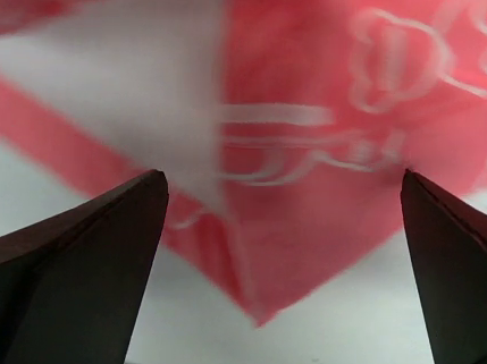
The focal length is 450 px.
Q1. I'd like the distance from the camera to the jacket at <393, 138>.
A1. 0.173 meters

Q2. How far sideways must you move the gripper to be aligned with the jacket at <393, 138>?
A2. right: 0.041 meters

